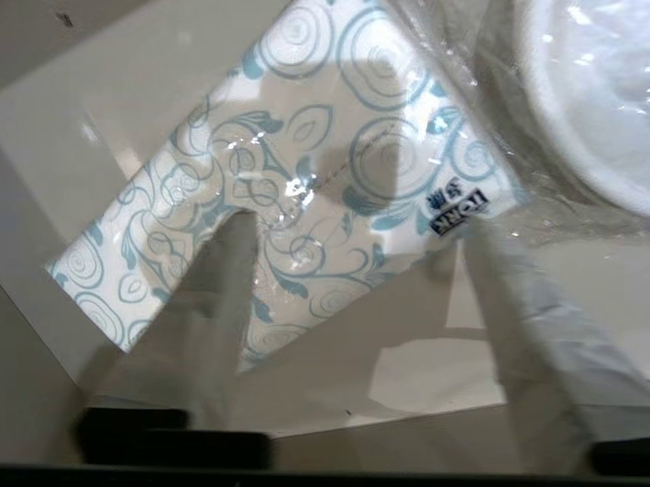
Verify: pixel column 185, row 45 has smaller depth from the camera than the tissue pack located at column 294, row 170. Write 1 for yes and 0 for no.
0
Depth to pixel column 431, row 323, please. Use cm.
20.1cm
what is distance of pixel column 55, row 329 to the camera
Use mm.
268mm
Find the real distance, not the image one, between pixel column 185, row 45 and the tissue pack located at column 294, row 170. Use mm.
77mm
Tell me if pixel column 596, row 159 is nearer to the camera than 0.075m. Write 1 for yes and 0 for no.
0
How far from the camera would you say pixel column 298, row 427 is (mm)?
247mm
